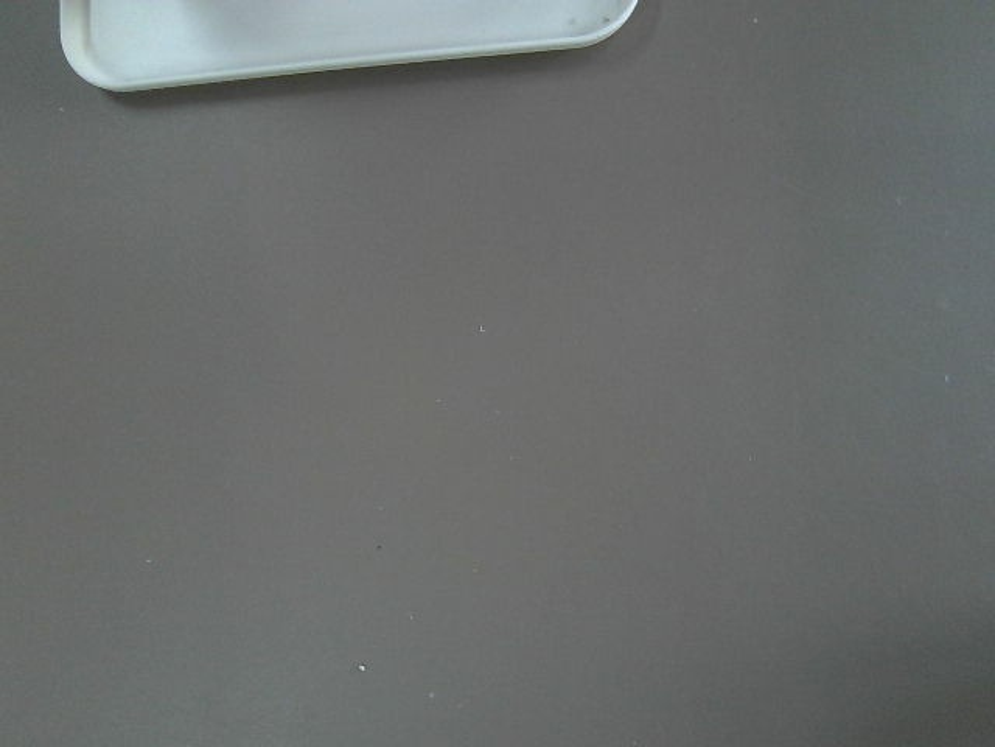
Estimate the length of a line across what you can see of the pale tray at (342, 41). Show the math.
Physical size ≈ 27.9 cm
Edges: (62, 46), (582, 46)
Size in the image = 582 - 62 = 520 px
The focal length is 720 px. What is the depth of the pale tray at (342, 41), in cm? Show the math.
Distance = focal length * physical size / size in the image = 720 * 27.9 / 520 = 38.6 cm
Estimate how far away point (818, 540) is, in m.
0.345
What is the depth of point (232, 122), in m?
0.384
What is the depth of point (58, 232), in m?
0.392
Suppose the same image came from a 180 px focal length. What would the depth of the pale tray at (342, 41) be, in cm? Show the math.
Distance = focal length * physical size / size in the image = 180 * 27.9 / 520 = 9.7 cm
